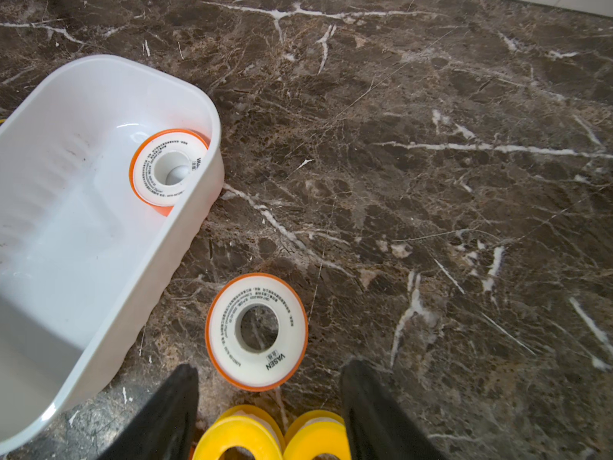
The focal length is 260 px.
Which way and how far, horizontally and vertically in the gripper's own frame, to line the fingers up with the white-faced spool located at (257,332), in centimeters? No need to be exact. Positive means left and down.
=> (1, 7)
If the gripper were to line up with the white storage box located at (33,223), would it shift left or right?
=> left
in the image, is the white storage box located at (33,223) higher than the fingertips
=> yes
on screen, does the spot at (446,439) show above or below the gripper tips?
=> below
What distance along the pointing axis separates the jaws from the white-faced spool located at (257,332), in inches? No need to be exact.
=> 3
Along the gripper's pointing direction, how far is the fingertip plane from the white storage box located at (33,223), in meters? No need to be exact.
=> 0.15
